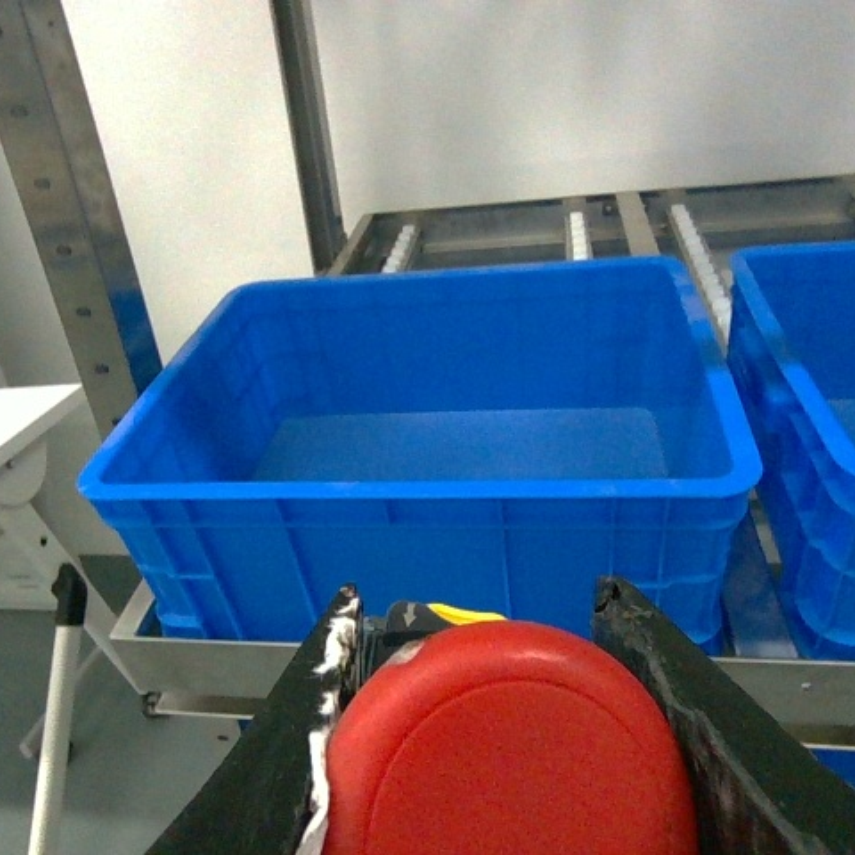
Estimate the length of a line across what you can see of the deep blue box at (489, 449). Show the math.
True size ≈ 41.3 cm
Opposite edges: (102, 448), (756, 450)
Apparent size = sqrt((756 - 102)^2 + (450 - 448)^2) = 654 px
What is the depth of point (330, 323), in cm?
69.3
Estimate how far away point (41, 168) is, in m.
0.51
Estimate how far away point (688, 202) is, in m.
1.15
